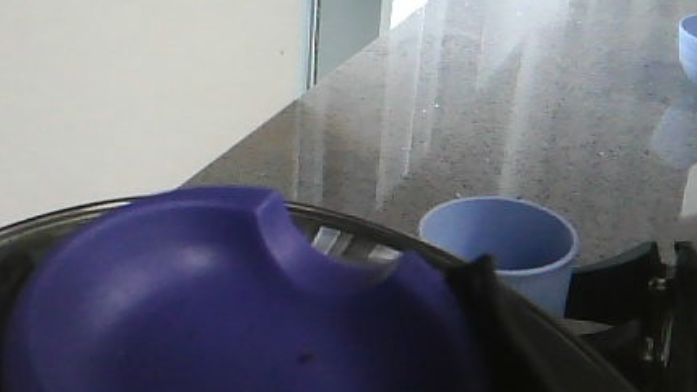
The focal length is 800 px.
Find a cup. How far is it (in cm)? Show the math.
Position in the image: (496, 243)
Endpoints: (448, 201), (571, 273)
Size in pixels = sqrt((571 - 448)^2 + (273 - 201)^2) = 143 px
Physical size ≈ 8.1 cm
Distance = focal length * physical size / size in pixels = 800 * 8.1 / 143 = 45.3 cm
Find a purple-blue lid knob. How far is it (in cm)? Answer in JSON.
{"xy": [230, 347], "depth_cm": 9.5}
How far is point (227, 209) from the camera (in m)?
0.104
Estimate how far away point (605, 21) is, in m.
1.088
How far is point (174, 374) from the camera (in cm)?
9.2
